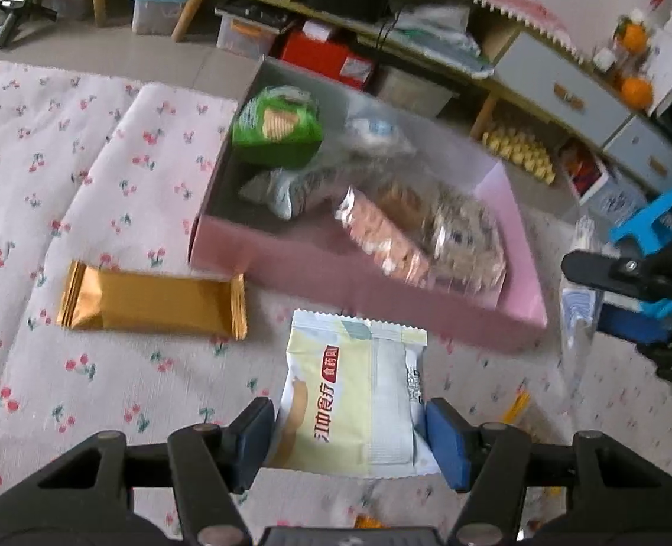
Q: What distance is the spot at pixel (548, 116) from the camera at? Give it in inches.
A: ~43.7 in
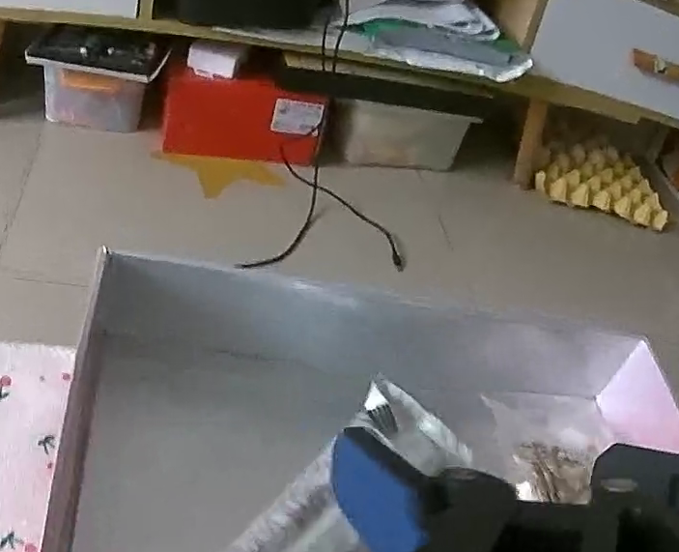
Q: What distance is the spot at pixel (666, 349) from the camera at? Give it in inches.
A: ~39.4 in
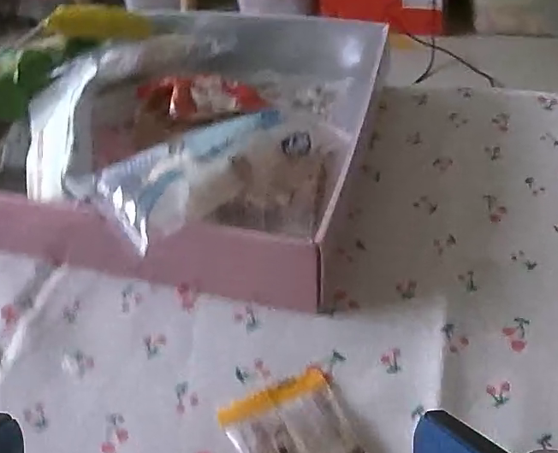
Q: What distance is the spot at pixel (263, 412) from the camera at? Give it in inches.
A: ~9.7 in
